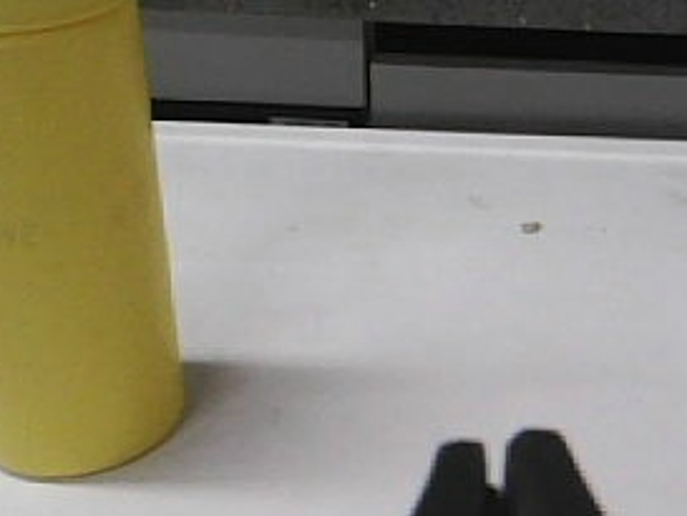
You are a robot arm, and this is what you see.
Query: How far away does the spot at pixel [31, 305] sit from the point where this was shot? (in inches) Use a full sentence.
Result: The depth of the spot at pixel [31, 305] is 14.1 inches.
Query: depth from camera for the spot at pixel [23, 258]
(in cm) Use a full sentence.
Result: From the lens, the spot at pixel [23, 258] is about 34.8 centimeters away.
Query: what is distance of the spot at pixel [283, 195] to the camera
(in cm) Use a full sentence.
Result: The spot at pixel [283, 195] has a depth from the camera of 54.7 centimeters.
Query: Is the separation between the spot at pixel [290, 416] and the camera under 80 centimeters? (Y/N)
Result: Y
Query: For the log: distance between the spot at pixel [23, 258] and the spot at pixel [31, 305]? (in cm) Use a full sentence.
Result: The spot at pixel [31, 305] lies at a distance from the spot at pixel [23, 258] of about 1.6 centimeters.
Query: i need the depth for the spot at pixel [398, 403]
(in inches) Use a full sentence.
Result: From the lens, the spot at pixel [398, 403] is about 16.4 inches away.
